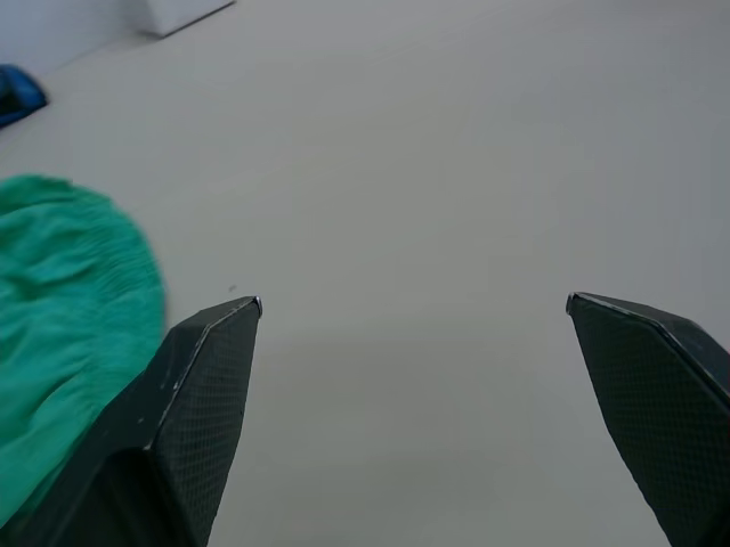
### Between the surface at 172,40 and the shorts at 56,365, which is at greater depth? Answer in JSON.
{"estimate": "surface at 172,40"}

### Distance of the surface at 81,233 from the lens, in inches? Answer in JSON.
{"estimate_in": 9.7}

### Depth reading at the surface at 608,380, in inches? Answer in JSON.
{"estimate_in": 3.3}

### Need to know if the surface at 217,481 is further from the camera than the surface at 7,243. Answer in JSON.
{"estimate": false}

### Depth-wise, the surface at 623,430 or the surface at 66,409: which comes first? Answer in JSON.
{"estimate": "surface at 623,430"}

